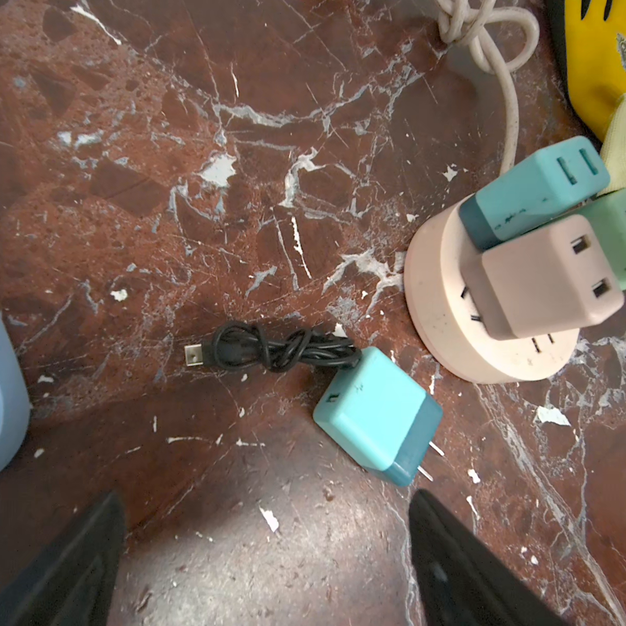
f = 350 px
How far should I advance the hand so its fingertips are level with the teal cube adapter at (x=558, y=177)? Something like 3.7 inches.
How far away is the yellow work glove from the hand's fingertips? My estimate: 16.7 inches.
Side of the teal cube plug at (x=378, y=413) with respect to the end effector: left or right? Right, that's it.
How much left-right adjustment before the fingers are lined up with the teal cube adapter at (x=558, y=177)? Close to 4.9 inches to the right.
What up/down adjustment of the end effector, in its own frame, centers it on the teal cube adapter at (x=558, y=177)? Target offset 2.7 inches up.
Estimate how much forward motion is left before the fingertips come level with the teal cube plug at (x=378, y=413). Still 2.2 inches.
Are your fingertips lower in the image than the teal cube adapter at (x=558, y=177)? Yes.
